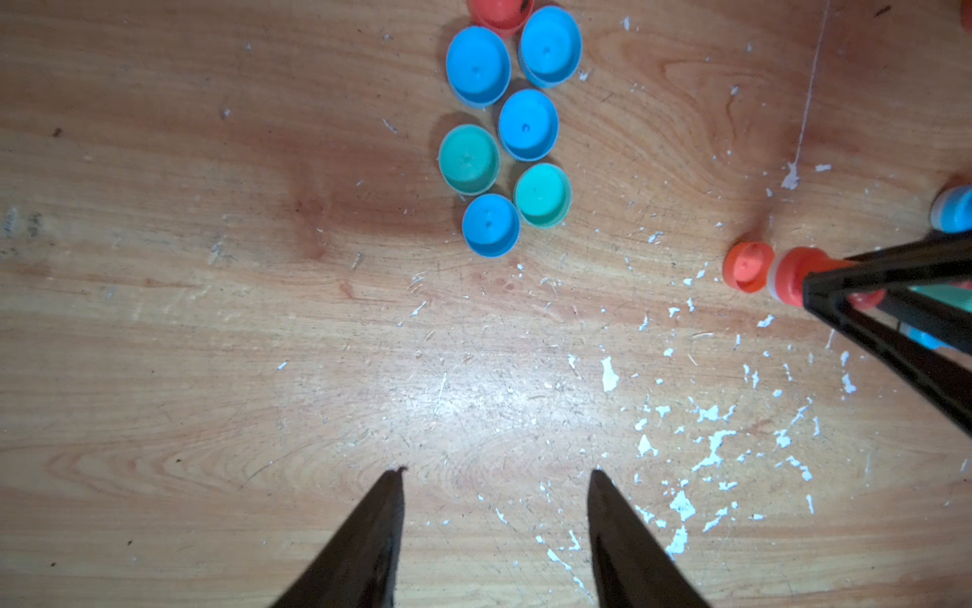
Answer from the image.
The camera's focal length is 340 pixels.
- What does the loose cap near (504, 131) measure across?
- To fit around the loose cap near (504, 131), the fingers should spread 1.1 in.
- How far is the loose cap near (504, 131) from where the picture was taken?
- The distance between the lens and the loose cap near (504, 131) is 5.9 in.
